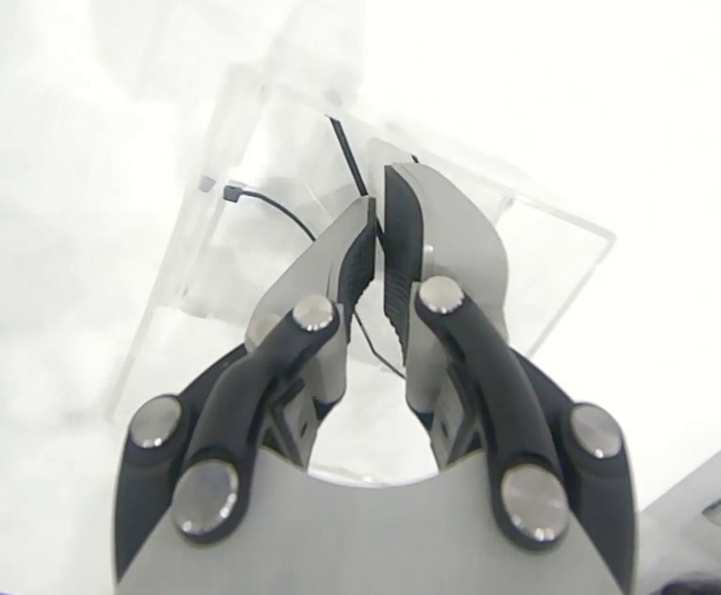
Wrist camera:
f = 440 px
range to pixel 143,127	11.6cm
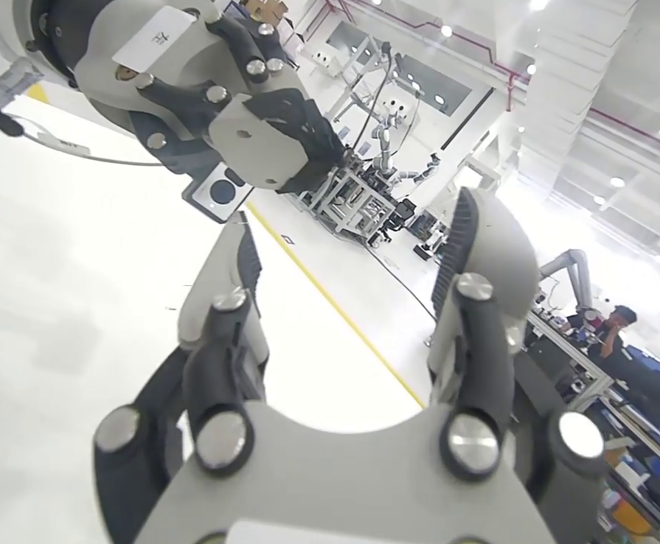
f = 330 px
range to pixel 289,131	12.2cm
